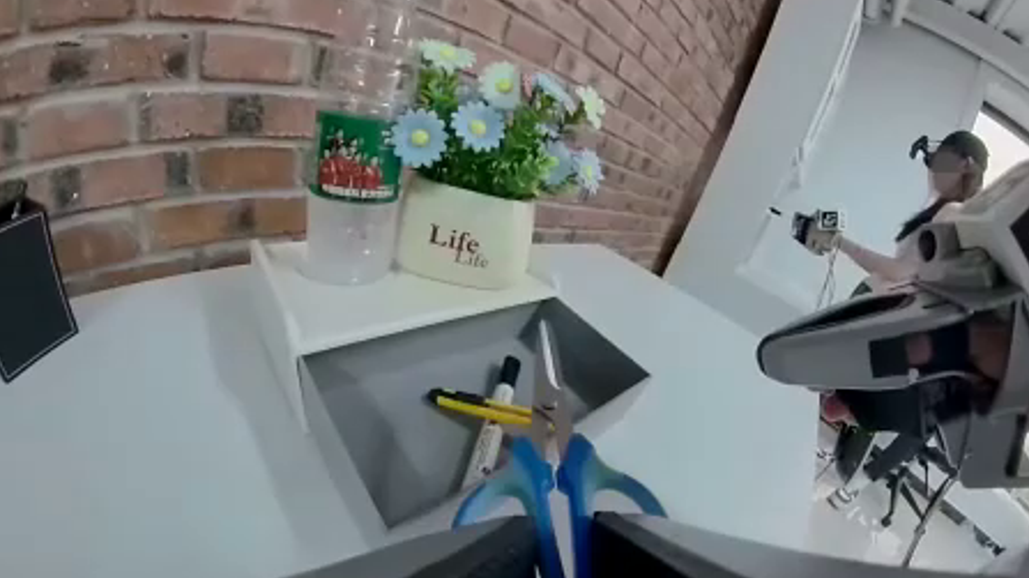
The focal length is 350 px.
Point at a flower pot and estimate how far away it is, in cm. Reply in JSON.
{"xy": [470, 240], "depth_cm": 26.2}
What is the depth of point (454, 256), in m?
0.266
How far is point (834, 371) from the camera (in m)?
0.144
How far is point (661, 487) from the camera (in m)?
0.266
